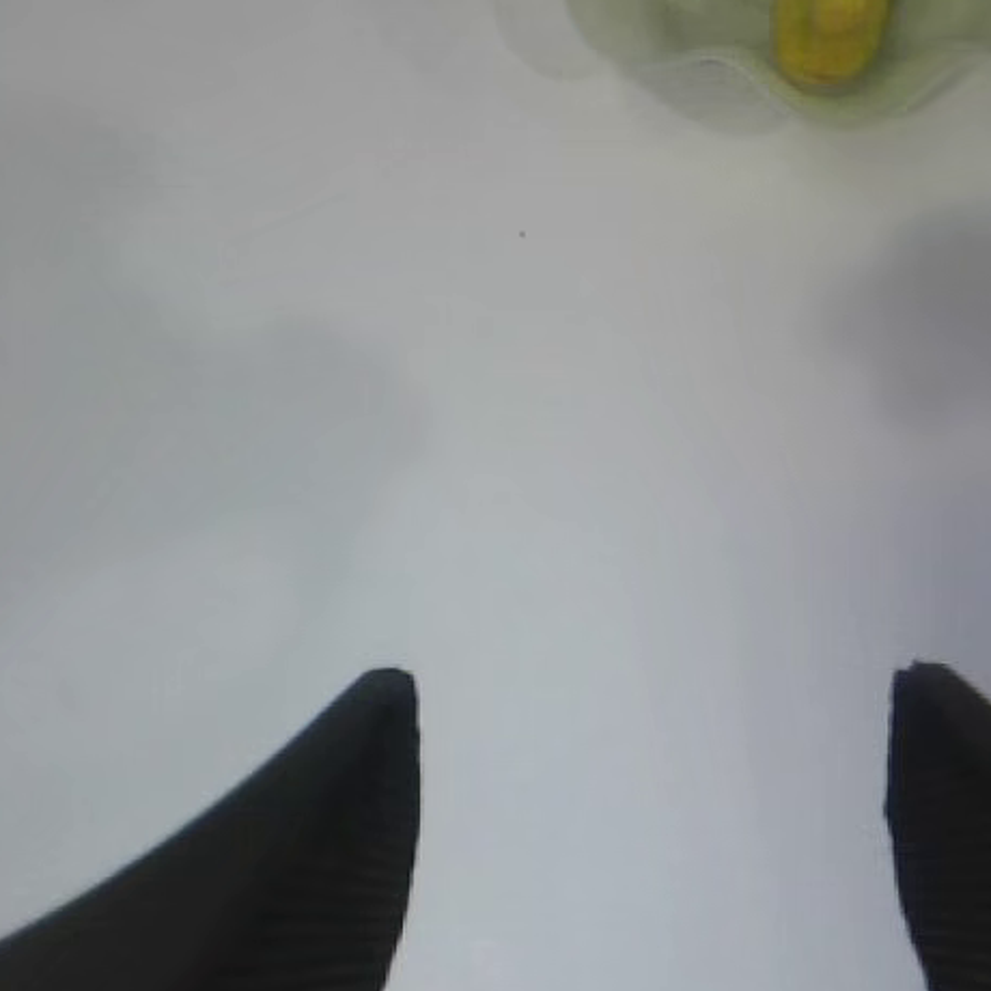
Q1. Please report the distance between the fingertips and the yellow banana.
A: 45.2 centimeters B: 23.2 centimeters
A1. B

